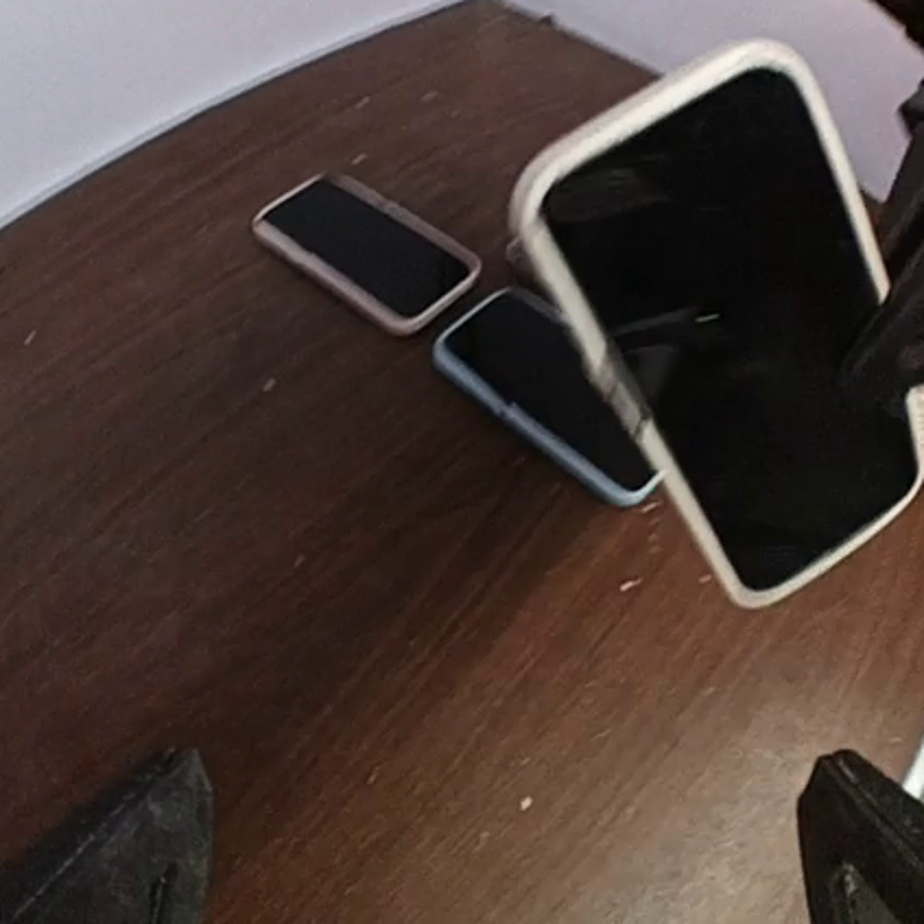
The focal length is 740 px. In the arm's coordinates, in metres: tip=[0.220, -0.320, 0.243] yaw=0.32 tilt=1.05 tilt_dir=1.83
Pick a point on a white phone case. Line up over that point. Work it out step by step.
White phone case: pixel (667, 95)
Spot straight below the gripper: (451, 853)
Offset right in the picture ≈ 0.031 m
Offset up in the picture ≈ 0.128 m
Picture right, in the arm's axes = (cos(yaw), sin(yaw)) = (cos(0.32), sin(0.32)) = (0.949, 0.315)
Picture up, in the arm's axes = (-sin(yaw), cos(yaw)) = (-0.315, 0.949)
Move = offset right × picture right + offset up × picture up = 0.031 × (0.949, 0.315) + 0.128 × (-0.315, 0.949) = (-0.011, 0.131) m
Target = tip + move = (0.220, -0.320) + (-0.011, 0.131) = (0.209, -0.189) m
Distance to move = √((-0.011)² + 0.131²) = 0.131 m
Lined up to begin with (within 0.02 m)? 0.131 ≥ 0.02, so no
